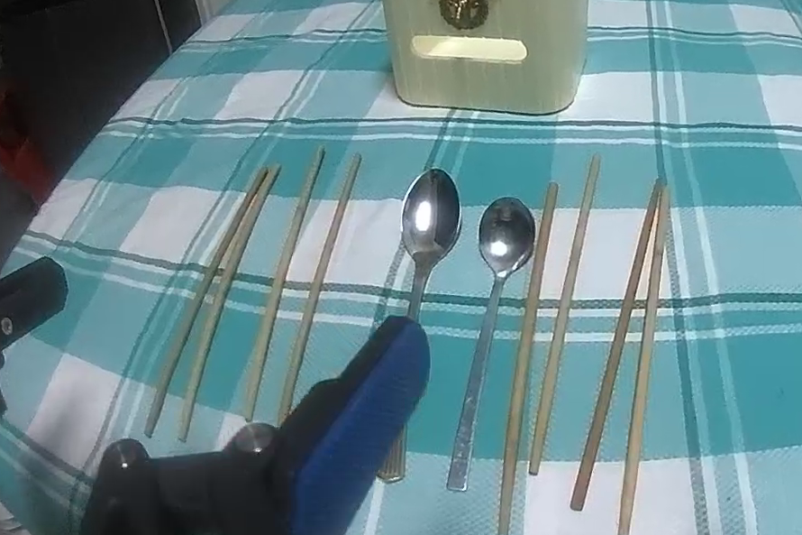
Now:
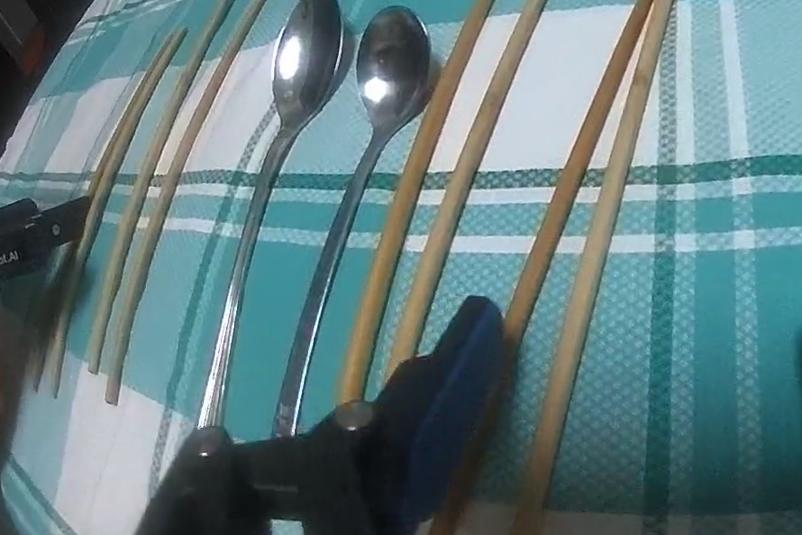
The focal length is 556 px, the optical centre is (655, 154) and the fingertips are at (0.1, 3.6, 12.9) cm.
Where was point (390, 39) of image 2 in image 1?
[503, 216]
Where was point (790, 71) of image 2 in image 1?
[737, 250]
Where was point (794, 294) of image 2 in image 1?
[747, 357]
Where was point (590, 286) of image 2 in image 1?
[649, 358]
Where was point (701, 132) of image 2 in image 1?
[692, 281]
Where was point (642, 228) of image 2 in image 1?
[668, 328]
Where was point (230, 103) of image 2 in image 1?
[358, 238]
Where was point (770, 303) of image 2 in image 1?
[736, 362]
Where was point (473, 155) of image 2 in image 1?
[569, 291]
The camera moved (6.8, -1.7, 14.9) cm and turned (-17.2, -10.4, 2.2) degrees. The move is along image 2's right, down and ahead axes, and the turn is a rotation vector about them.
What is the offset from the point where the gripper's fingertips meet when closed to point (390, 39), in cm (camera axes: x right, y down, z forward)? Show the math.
Same point in image 1: (503, 216)
Lens distortion: too large to triangulate
Depth ≈ 18.0 cm
Right of the camera ≈ -9.5 cm
Down from the camera ≈ -4.1 cm
From the fingertips = (right, down, depth) - fingertips = (-9.5, -4.1, 18.0) - (0.1, 3.6, 12.9) = (-9.6, -7.7, 5.1) cm
Between the fingers? no
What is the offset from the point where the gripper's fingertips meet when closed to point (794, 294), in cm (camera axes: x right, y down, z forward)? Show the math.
Same point in image 1: (747, 357)
Lens distortion: too large to triangulate
Depth ≈ 14.0 cm
Right of the camera ≈ 3.7 cm
Down from the camera ≈ 3.7 cm
From the fingertips = (right, down, depth) - fingertips = (3.7, 3.7, 14.0) - (0.1, 3.6, 12.9) = (3.6, 0.1, 1.1) cm
Between the fingers? maybe
